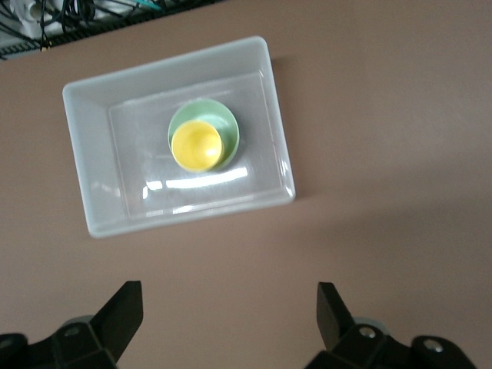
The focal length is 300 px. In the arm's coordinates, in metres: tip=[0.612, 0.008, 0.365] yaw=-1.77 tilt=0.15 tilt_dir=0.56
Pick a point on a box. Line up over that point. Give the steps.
Box: pixel (142, 154)
Going straight down, the gripper lands at: (265, 227)
Error right in the picture ≈ -0.220 m
Error up in the picture ≈ 0.136 m
Picture right, in the arm's axes = (cos(yaw), sin(yaw)) = (cos(-1.77), sin(-1.77)) = (-0.198, -0.980)
Picture up, in the arm's axes = (-sin(yaw), cos(yaw)) = (0.980, -0.198)
Move = error right × picture right + error up × picture up = -0.220 × (-0.198, -0.980) + 0.136 × (0.980, -0.198) = (0.177, 0.189) m
Goal = tip + move = (0.612, 0.008) + (0.177, 0.189) = (0.789, 0.197) m
Length of the move = √(0.177² + 0.189²) = 0.259 m
Lined up before moving (within 0.02 m)? 0.259 ≥ 0.02, so no
